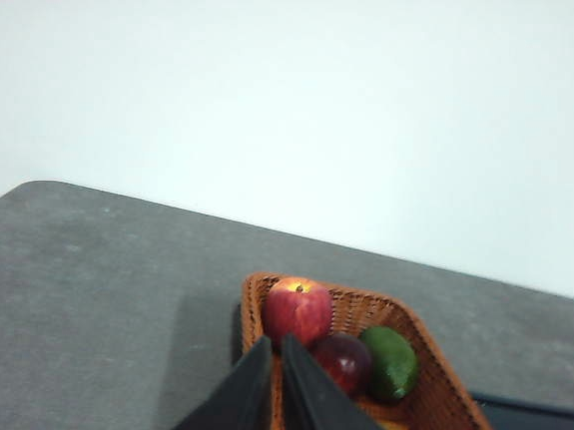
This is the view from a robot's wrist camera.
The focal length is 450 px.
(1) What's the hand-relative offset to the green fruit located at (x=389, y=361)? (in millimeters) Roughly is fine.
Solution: To get to the green fruit located at (x=389, y=361): 102 millimeters right, 178 millimeters down and 244 millimeters forward.
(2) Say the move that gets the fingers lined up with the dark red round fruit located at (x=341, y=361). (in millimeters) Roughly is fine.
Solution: Adjust 53 millimeters right and 158 millimeters down.
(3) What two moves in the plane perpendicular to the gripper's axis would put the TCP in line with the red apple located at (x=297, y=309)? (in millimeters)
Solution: The in-plane displacement from the gripper axis to the red apple located at (x=297, y=309) amounts to 19 millimeters right and 141 millimeters down.
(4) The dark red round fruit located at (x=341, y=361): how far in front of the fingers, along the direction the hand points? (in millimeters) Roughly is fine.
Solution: Approx. 216 millimeters.
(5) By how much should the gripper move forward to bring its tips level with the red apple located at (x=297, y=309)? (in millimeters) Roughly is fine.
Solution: 273 millimeters from the fingertips.
